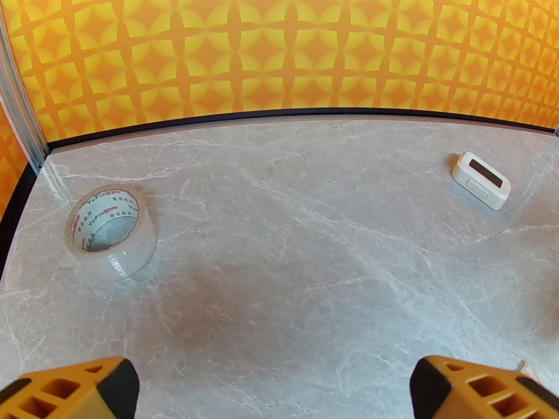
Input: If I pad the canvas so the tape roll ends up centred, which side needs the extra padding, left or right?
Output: Left.
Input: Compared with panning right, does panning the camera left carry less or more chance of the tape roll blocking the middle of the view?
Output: More.
